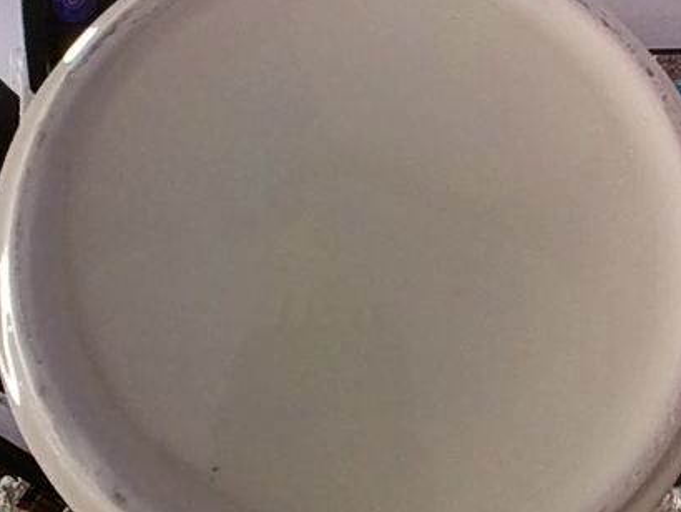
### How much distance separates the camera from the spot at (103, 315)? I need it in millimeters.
66 mm

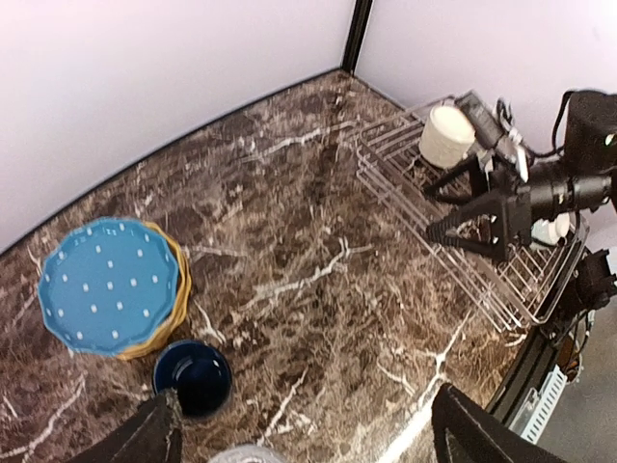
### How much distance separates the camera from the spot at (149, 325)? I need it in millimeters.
357 mm

